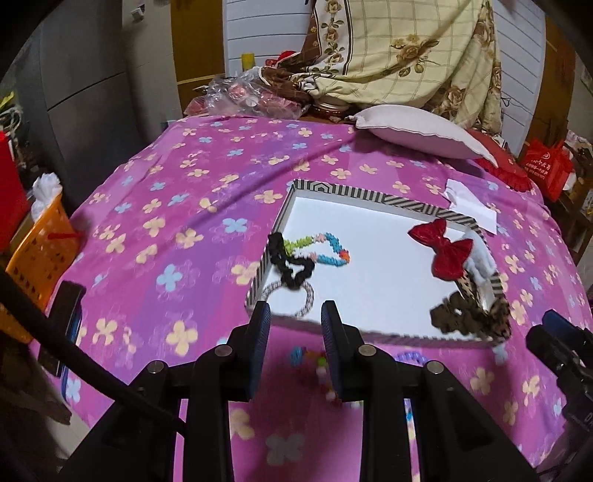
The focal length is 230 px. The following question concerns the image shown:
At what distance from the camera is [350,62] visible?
700 millimetres

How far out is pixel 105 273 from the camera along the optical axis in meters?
0.26

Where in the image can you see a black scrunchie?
(291, 265)

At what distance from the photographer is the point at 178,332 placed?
0.22 m

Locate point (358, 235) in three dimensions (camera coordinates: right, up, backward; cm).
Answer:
(9.0, 2.0, -32.5)

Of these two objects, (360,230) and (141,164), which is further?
(141,164)

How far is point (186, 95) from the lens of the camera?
3.310 ft

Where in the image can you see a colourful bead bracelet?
(330, 252)

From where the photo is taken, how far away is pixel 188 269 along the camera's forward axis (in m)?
0.28

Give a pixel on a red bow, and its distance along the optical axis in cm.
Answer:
(445, 248), 28.6 cm

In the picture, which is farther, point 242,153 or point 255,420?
point 242,153

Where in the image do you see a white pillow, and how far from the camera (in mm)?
(419, 130), 432 mm

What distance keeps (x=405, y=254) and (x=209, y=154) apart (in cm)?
48.9

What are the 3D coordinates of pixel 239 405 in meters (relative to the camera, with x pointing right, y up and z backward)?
(-0.056, -0.152, -0.178)

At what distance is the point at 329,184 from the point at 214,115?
622 millimetres

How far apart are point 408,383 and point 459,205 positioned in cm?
45.3

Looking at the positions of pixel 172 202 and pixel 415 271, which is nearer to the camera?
pixel 415 271

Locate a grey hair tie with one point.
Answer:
(297, 297)

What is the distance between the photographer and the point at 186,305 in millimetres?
248

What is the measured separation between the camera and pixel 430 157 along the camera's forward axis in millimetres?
530

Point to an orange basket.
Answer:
(41, 252)

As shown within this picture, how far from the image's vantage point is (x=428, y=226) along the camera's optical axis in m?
0.32

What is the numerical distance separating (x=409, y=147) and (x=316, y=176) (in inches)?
12.32
